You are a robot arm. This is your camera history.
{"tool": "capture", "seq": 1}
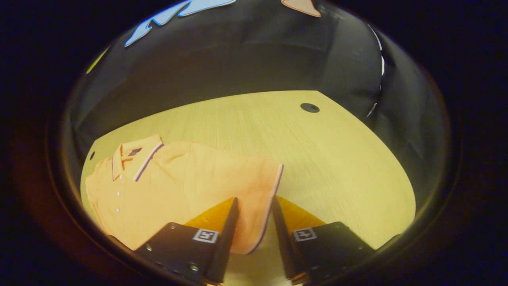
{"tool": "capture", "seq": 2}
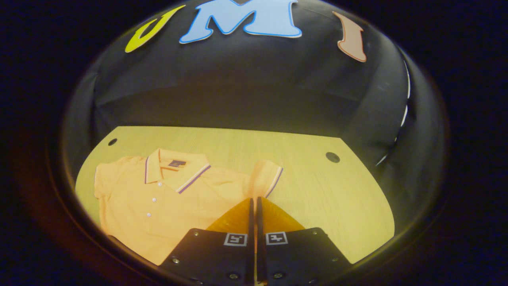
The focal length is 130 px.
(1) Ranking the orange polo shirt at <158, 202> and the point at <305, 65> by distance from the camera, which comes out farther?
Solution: The point at <305, 65>
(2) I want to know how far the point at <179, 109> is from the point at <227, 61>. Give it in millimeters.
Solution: 230 millimetres
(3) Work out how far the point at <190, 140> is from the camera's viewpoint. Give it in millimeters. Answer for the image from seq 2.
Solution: 339 millimetres
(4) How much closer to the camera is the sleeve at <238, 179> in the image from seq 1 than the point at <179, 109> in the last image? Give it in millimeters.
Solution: 189 millimetres
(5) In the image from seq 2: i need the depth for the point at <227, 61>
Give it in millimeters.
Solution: 262 millimetres
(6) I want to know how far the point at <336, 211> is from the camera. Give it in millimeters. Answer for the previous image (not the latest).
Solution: 118 millimetres
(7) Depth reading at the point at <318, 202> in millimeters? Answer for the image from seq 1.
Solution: 132 millimetres
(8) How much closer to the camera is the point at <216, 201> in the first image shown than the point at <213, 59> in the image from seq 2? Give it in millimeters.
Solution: 114 millimetres
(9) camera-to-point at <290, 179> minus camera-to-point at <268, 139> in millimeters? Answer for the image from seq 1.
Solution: -52 millimetres
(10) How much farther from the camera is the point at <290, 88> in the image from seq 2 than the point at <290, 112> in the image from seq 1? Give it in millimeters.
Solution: 50 millimetres
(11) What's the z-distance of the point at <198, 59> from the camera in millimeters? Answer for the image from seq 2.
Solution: 249 millimetres
